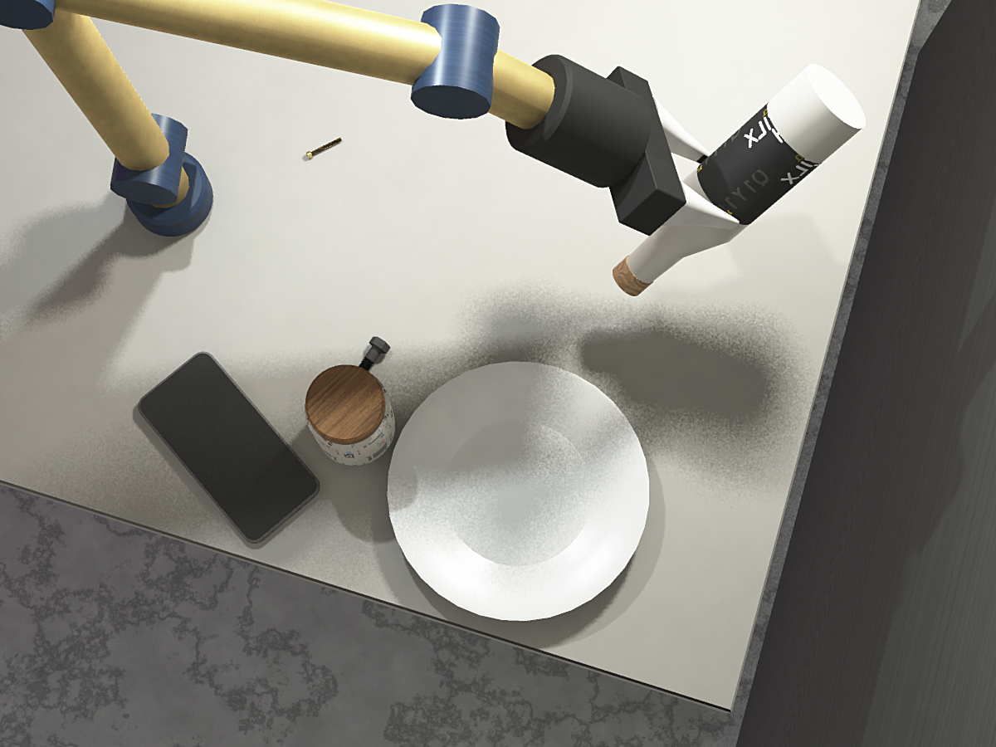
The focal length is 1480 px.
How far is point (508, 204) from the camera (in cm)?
129.0
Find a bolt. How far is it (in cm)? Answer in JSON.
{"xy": [374, 352], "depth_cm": 124.5}
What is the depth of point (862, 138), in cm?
130.6
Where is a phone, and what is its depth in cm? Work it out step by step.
Pixel: (229, 447)
Edges: (169, 375), (288, 518)
Apparent span = sqrt((288 - 169)^2 + (518 - 375)^2) = 186 px
Real span ≈ 15.9 cm
Distance = focal length * real span / apparent span = 1480 * 15.9 / 186 = 126.5 cm
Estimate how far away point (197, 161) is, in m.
1.266
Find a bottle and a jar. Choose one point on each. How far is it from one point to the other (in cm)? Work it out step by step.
Bottle: at (754, 169), depth ≈ 109.2 cm
Jar: at (349, 415), depth ≈ 114.8 cm
Difference across the image ≈ 35.4 cm
Depth difference = 114.8 - 109.2 = 5.6 cm
Total distance = sqrt(difference across the image^2 + depth difference^2) = sqrt(35.4^2 + 5.6^2) = 35.8 cm
